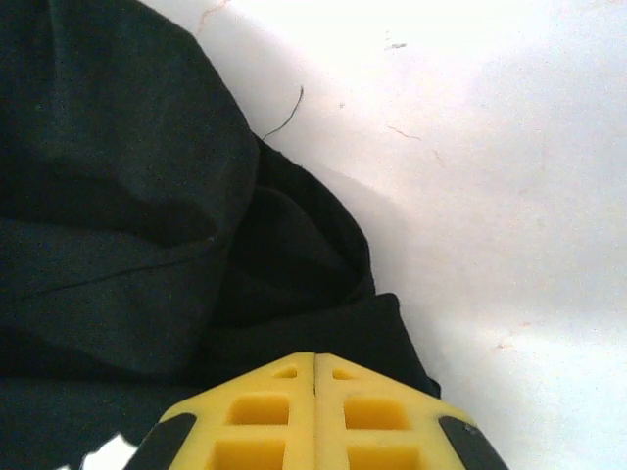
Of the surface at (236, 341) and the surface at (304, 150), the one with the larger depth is the surface at (304, 150).
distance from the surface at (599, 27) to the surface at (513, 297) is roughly 0.102 metres
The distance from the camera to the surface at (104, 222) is 0.119 metres.
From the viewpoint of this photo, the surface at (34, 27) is 0.128 metres away.
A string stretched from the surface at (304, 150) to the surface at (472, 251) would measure 0.074 metres.
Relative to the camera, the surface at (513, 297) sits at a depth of 0.138 metres.
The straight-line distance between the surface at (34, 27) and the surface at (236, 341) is 0.124 metres.
